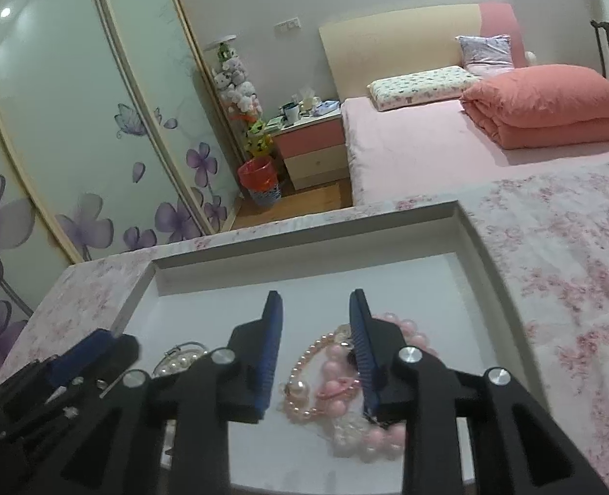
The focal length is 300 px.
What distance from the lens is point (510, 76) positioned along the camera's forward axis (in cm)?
83.4

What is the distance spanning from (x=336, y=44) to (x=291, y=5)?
440 millimetres

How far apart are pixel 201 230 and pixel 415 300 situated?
1.645 metres

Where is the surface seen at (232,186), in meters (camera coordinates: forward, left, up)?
(2.121, 0.529, 0.445)

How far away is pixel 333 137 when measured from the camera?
1788 millimetres

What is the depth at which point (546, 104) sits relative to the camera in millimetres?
685

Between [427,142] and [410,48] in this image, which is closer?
[427,142]

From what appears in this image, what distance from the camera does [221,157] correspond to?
6.582ft

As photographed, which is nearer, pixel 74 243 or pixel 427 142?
pixel 74 243

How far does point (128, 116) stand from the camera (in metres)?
1.170

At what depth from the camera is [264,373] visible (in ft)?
0.252

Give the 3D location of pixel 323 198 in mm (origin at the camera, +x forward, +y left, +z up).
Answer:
(1883, -122, 309)

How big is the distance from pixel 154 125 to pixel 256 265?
141.4cm

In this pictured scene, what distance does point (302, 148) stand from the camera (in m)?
1.868

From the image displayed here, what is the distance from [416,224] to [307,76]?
2.008 metres

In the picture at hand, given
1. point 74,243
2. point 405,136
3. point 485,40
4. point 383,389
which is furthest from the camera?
point 485,40

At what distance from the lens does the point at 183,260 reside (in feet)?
1.004
